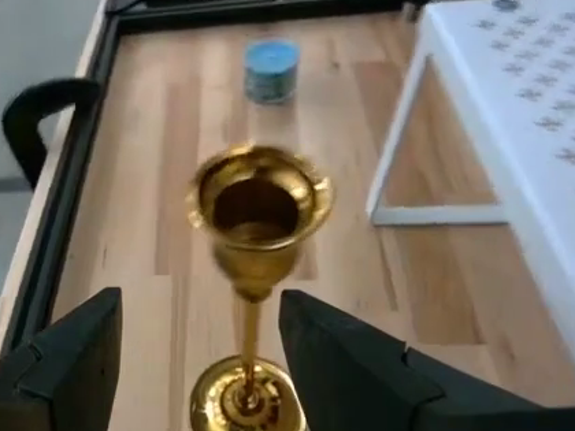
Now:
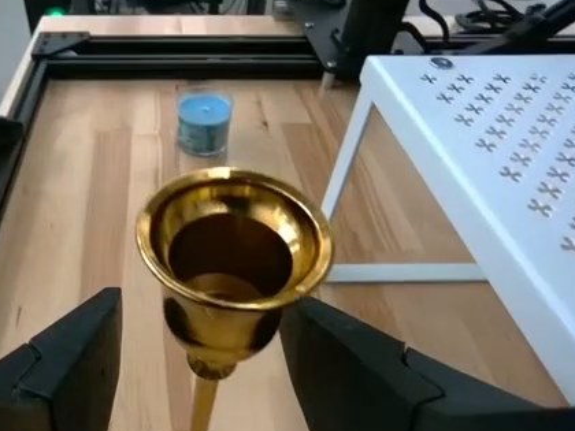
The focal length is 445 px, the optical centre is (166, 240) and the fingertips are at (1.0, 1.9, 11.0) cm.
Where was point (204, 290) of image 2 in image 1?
[240, 237]
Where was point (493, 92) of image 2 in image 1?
[556, 34]
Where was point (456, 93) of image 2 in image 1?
[512, 39]
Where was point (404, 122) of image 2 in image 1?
[452, 73]
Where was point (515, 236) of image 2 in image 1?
[537, 189]
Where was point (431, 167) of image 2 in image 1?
[472, 119]
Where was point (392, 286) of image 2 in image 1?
[458, 228]
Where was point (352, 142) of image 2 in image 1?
[411, 88]
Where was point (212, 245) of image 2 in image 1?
[245, 203]
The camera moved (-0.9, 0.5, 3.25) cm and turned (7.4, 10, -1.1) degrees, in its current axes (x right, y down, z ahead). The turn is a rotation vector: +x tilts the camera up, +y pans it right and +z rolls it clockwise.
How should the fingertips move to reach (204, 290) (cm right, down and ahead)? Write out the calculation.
Match in image 1: (240, 237)
Lens distortion: small
Corrected for the turn = (240, 237) rotated by (-7.4, -10, 1.1) degrees = (161, 295)
Disparity in x = 161 − 204 = -43 px
Pixels from centre = 161 − 166 = -5 px
Depth = (focal length × move right − pixels from centre × move ahead) ÷ disparity = (445 × (-0.9) − (-5) × 3.25) ÷ (-43) = (-400.5 − (-16.25)) ÷ (-43) = -384.25 ÷ (-43) = 8.9 cm
Right of the camera = (x − centre x) × depth ÷ focal length = (204 − 166) × 8.9 ÷ 445 = 0.8 cm
Down from the camera = (y − centre y) × depth ÷ focal length = (290 − 240) × 8.9 ÷ 445 = 1.0 cm
Offset = (right, down, depth) − fingertips = (0.8, 1.0, 8.9) − (1.0, 1.9, 11.0) = (-0.2, -0.9, -2.1) cm
Between the fingers? maybe
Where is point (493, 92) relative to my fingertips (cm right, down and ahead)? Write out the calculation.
Match in image 1: (556, 34)
Lens distortion: small
Corrected for the turn = (556, 34) rotated by (-7.4, -10, 1.1) degrees = (425, 125)
Disparity in x = 425 − 493 = -68 px
Pixels from centre = 425 − 166 = 259 px
Depth = (focal length × move right − pixels from centre × move ahead) ÷ disparity = (445 × (-0.9) − 259 × 3.25) ÷ (-68) = (-400.5 − 841.75) ÷ (-68) = -1242.25 ÷ (-68) = 18.3 cm
Right of the camera ≈ 13.7 cm
Down from the camera ≈ -6.2 cm
Offset = (right, down, depth) − fingertips = (13.7, -6.2, 18.3) − (1.0, 1.9, 11.0) = (12.7, -8.1, 7.3) cm
Between the fingers? no
